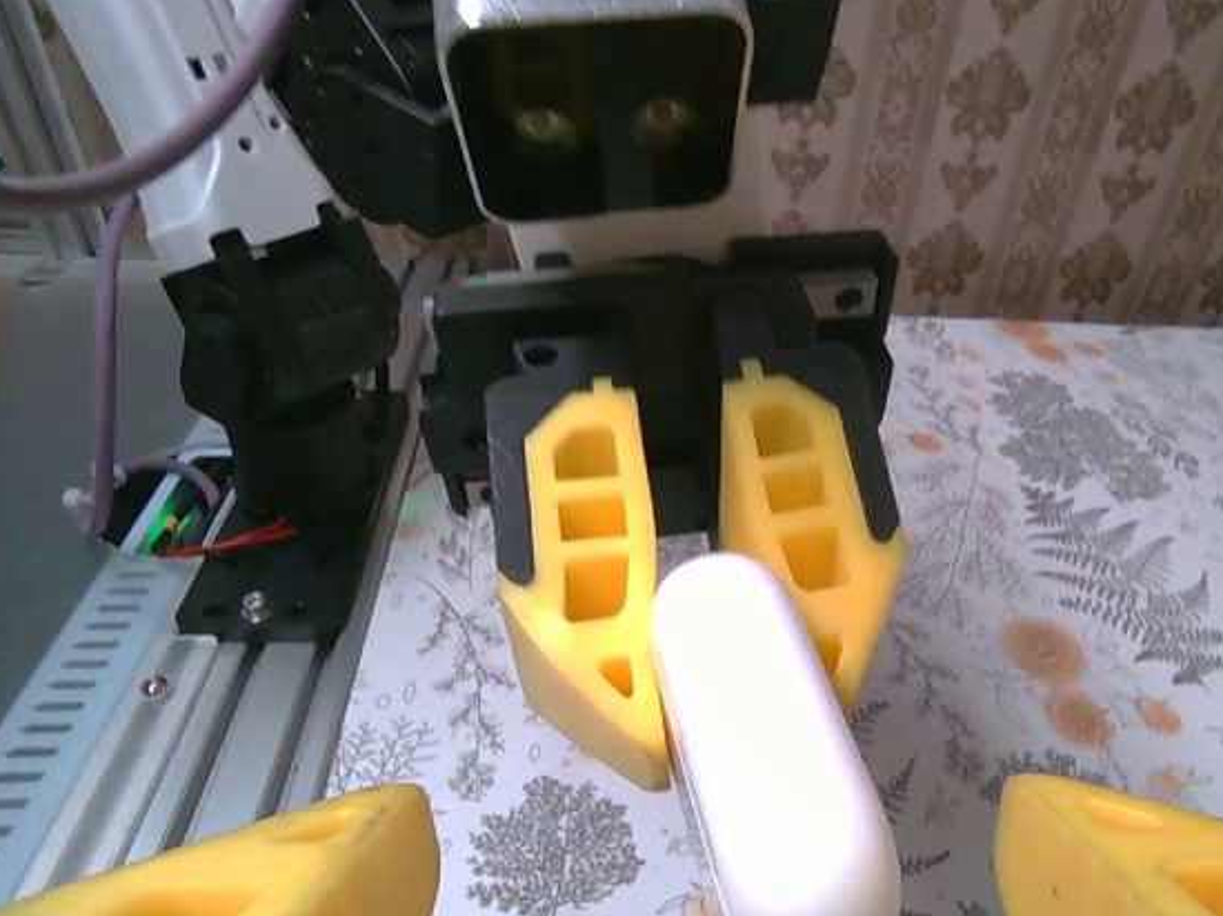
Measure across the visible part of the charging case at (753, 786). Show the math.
Actual size ≈ 2.5 cm
Edge pixels: (683, 807), (861, 756)
Size in the image = √((861 − 683)² + (807 − 756)²) = 185 px
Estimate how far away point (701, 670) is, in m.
0.119
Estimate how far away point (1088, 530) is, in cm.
50.2
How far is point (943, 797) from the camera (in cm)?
35.3
